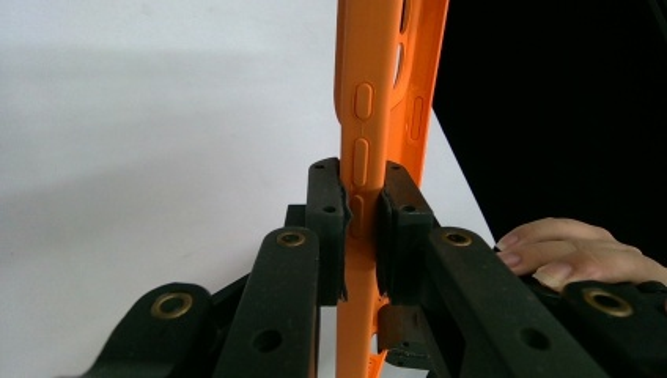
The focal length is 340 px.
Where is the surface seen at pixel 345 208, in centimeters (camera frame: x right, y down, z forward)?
(0.4, 0.5, 8.8)

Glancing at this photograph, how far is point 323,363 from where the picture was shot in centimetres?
23.8

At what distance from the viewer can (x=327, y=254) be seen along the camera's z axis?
81 millimetres

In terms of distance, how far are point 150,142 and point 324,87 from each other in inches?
7.69

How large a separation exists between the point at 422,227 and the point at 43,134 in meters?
0.179

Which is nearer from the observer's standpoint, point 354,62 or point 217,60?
point 354,62

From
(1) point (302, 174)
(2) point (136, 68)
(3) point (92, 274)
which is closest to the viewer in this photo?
(3) point (92, 274)

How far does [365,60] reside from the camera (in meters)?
0.081

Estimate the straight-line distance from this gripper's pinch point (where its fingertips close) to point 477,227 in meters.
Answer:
0.486

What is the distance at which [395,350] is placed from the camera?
0.157 m

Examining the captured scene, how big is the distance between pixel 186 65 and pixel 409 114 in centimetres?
16.1

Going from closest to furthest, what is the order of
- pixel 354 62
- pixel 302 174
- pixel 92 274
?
pixel 354 62, pixel 92 274, pixel 302 174

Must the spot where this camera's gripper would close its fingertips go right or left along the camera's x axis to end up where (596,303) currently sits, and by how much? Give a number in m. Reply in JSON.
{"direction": "right", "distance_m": 0.036}

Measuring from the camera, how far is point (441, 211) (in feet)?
1.506

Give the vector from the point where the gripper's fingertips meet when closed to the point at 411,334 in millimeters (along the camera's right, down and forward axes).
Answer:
(25, 59, 41)

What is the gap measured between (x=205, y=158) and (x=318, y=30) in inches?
8.85

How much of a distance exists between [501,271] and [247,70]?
0.256m

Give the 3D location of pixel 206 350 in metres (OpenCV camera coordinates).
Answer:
(-0.021, 0.028, 0.058)

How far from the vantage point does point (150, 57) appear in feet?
0.697

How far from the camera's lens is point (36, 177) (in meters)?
0.152

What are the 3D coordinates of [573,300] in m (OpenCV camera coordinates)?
(0.043, 0.020, 0.060)

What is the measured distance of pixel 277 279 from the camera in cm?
6.1

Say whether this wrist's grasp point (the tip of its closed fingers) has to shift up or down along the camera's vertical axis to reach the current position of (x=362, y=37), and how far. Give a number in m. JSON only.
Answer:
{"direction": "up", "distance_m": 0.042}

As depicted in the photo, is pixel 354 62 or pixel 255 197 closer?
pixel 354 62

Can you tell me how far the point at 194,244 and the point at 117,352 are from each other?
6.10 inches

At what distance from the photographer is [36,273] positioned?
142 millimetres

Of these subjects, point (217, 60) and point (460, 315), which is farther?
point (217, 60)
